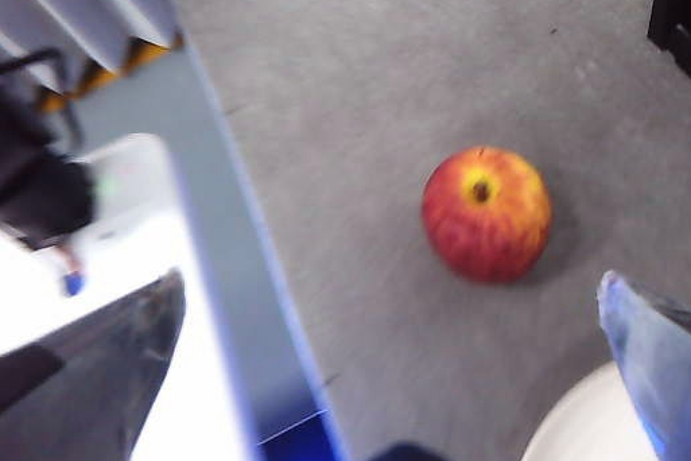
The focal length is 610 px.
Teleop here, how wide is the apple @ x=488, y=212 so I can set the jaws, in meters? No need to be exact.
Around 0.07 m.
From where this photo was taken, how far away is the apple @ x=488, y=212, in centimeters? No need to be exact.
Around 31 cm.
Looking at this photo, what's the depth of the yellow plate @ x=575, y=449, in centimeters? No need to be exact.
Around 30 cm.
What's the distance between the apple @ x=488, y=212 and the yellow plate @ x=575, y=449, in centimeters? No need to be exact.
Around 12 cm.
